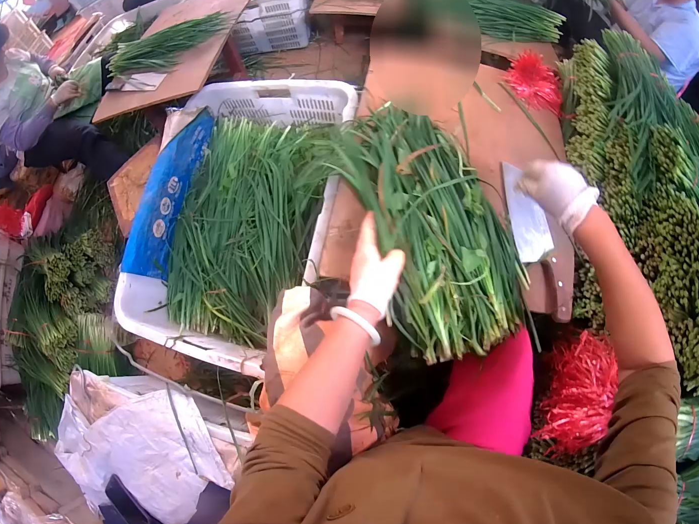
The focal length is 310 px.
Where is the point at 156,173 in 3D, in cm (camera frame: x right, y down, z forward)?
(-47.0, -22.1, 62.3)

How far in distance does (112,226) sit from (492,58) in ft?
5.696

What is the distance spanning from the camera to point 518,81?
1.810 feet

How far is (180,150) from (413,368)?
78.8 centimetres

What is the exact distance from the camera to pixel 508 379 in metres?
0.414

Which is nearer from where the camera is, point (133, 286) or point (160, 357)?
point (133, 286)

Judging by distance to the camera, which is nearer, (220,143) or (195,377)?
(220,143)

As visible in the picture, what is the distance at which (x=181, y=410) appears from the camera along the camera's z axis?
1.671ft

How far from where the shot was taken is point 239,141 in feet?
2.454

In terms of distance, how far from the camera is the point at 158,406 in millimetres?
498

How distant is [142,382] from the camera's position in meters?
0.675

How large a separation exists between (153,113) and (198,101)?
37.9 centimetres

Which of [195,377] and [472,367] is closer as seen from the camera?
[472,367]

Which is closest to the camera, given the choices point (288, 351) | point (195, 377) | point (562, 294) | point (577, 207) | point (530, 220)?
point (577, 207)

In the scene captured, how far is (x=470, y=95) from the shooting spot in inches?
22.41

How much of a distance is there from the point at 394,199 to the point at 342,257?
124 millimetres

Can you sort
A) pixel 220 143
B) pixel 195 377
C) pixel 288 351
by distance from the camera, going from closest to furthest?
pixel 288 351, pixel 220 143, pixel 195 377

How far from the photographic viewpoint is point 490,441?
376mm

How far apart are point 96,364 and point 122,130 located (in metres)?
0.871

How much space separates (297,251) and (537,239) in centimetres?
50.3

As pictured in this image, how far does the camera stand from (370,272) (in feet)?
1.366

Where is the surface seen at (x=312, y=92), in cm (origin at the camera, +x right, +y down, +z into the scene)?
(-8.8, -42.3, 68.0)

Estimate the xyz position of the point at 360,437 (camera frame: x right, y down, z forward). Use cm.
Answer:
(1.7, 26.0, 40.3)
